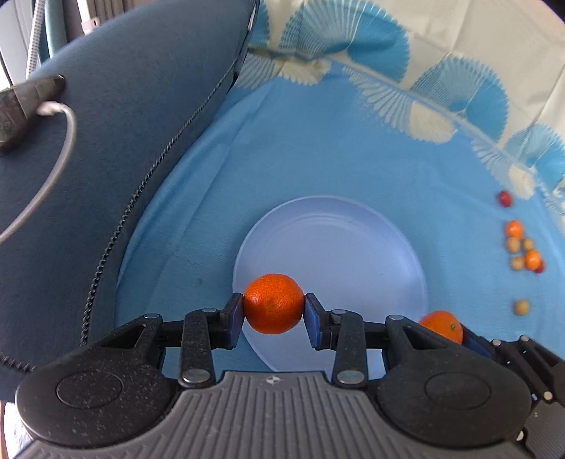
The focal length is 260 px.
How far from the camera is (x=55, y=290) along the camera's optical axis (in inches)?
5.36

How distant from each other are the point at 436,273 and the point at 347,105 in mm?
300

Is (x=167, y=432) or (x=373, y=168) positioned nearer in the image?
(x=167, y=432)

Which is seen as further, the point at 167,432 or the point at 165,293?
the point at 165,293

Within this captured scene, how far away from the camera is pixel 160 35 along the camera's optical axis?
21.1 centimetres

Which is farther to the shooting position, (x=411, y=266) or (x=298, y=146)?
(x=298, y=146)

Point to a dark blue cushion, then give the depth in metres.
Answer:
[105, 158], 0.174 metres

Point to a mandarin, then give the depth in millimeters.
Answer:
(274, 303), 129 millimeters

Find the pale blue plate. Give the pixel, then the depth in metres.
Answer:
(339,254), 0.266 metres

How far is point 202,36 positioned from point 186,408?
0.379 metres

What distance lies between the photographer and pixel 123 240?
0.224 metres

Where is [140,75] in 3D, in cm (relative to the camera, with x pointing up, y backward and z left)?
(15.3, -19.2, 12.9)

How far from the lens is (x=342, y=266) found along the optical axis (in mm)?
261

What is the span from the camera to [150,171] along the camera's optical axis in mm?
247

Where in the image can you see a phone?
(25,102)

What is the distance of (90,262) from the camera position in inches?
7.07

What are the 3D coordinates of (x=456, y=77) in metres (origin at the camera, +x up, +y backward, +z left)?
(0.331, -0.371, -0.378)

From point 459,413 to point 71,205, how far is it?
0.227 meters

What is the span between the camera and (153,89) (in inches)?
8.22

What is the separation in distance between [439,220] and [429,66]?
0.335 meters

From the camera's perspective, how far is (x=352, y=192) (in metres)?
0.316
